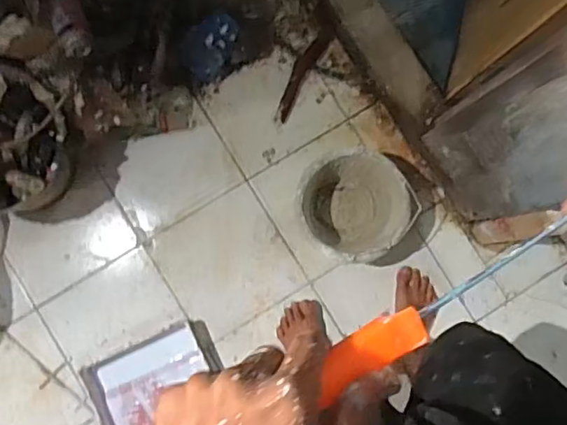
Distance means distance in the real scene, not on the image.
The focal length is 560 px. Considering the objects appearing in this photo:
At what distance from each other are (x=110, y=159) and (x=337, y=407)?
3.894 feet

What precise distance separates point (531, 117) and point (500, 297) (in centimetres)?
66.5

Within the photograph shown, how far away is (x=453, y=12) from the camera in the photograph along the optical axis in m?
1.38

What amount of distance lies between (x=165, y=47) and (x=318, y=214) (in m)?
0.53

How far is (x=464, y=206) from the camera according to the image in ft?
4.40

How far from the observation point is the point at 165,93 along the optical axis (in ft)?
4.56

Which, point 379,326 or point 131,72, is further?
point 131,72

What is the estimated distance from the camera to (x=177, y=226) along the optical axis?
1404 mm

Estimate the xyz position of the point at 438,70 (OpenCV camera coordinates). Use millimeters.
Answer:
(383, -350, 1381)

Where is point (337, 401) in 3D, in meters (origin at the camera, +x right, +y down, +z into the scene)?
(0.030, 0.103, 0.305)

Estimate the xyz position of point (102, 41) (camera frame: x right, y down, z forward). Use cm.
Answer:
(-36.6, -34.6, 113.2)

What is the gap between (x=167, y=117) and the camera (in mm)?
1400

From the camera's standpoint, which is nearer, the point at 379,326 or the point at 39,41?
the point at 379,326

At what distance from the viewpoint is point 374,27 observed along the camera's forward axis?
1.39 m

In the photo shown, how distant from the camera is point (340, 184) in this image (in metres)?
1.39

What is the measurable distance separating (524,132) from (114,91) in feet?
2.66

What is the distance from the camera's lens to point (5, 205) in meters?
1.23

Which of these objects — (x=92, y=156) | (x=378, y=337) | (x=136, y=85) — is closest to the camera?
(x=378, y=337)

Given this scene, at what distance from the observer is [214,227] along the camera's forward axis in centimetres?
140.7

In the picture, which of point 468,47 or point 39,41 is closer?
point 39,41

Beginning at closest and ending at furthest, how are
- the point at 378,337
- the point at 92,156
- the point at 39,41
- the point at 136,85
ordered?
the point at 378,337 → the point at 39,41 → the point at 136,85 → the point at 92,156

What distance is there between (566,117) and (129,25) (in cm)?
84.1

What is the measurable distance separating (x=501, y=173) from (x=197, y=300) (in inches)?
30.01
